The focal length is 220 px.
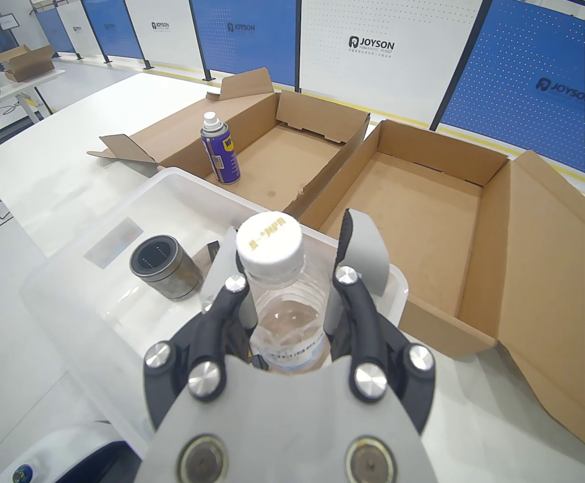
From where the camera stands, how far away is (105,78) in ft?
10.37

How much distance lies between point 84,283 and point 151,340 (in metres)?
0.10

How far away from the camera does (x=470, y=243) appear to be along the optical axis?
0.30m

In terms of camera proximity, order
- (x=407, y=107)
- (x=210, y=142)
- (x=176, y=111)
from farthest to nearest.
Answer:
(x=407, y=107) > (x=176, y=111) > (x=210, y=142)

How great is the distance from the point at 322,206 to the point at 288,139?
0.24 meters

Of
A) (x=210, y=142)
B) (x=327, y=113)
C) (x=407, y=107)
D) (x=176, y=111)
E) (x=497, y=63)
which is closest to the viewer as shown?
(x=210, y=142)

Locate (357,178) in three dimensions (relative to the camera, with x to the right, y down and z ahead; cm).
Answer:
(11.9, -9.8, 39.2)

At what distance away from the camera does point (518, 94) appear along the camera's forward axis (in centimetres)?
142.6

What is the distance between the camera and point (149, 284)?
223 millimetres

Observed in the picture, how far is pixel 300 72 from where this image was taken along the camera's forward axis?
7.410ft

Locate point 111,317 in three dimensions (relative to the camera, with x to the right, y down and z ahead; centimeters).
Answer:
(-21.9, 10.3, 25.5)

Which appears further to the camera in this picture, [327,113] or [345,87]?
[345,87]

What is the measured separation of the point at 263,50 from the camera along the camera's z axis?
2291mm

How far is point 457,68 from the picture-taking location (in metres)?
1.54

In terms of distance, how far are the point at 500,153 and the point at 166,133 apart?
63.6 centimetres

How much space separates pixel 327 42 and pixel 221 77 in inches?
64.84

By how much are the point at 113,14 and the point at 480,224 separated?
5.18m

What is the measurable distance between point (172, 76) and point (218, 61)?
2.942ft

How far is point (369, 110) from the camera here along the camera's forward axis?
7.020 ft

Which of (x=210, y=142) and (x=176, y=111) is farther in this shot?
(x=176, y=111)

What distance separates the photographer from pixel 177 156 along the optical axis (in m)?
0.35

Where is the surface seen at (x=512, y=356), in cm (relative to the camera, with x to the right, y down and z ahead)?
(17.8, 9.9, 16.1)

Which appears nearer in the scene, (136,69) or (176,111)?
(176,111)
